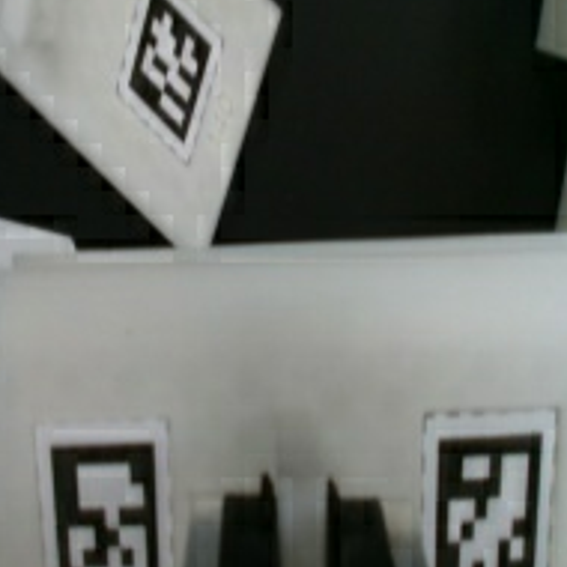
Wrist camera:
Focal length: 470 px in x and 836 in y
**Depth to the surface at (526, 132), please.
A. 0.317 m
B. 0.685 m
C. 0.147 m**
C.

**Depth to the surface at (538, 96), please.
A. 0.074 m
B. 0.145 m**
B.

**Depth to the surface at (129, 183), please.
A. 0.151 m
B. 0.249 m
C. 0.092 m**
A.

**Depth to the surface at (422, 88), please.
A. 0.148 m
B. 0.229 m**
A.

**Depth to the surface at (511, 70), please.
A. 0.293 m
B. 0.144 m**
B.

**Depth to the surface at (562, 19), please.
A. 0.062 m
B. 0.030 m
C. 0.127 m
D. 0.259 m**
C.

